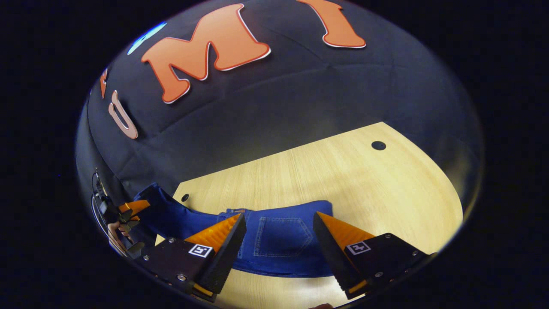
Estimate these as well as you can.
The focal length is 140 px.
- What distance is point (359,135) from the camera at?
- About 45.2 centimeters.
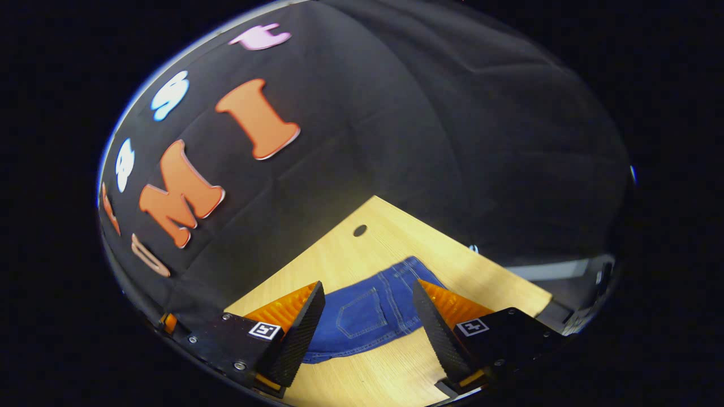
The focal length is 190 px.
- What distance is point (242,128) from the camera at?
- About 40.6 centimeters.
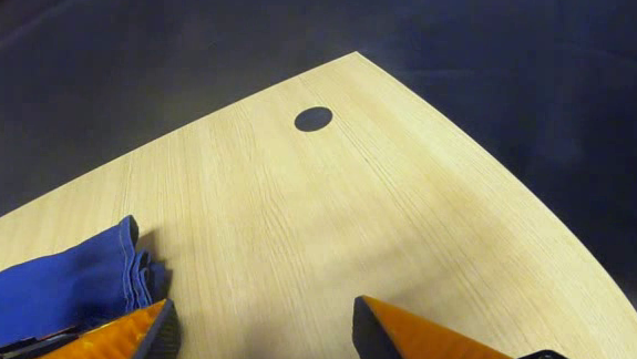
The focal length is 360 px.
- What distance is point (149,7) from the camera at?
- About 36.3 centimeters.
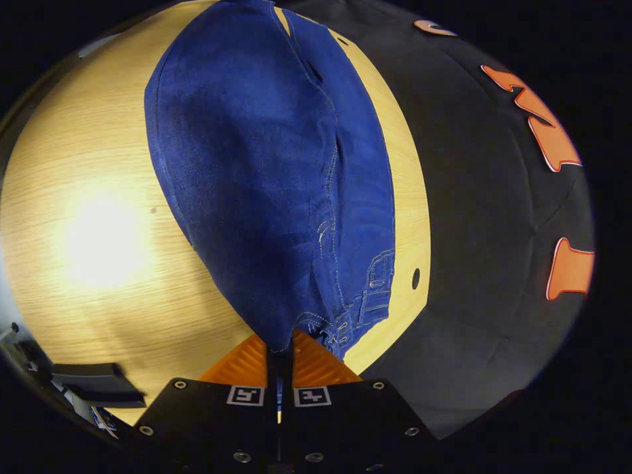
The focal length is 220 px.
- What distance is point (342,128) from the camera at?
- About 22.2 centimeters.
